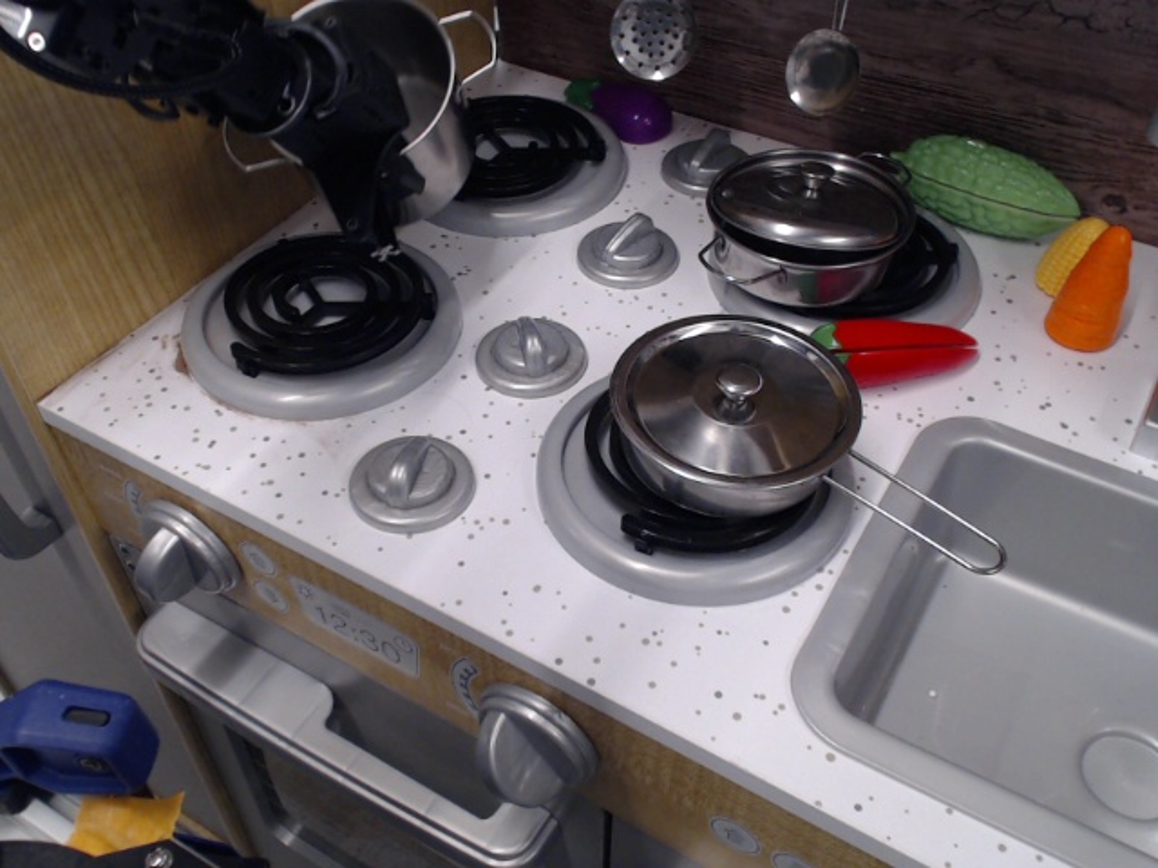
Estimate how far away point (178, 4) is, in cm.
33.5
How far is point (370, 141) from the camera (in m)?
0.450
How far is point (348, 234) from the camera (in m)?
0.448
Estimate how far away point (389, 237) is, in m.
0.464
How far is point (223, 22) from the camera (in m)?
0.382
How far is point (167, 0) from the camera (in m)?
0.328
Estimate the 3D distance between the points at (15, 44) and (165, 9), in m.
0.059
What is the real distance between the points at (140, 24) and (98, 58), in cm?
2.1
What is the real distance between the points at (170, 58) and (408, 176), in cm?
14.8
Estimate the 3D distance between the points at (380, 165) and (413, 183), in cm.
3.0
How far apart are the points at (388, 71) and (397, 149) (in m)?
0.057
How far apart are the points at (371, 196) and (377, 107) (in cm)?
3.6
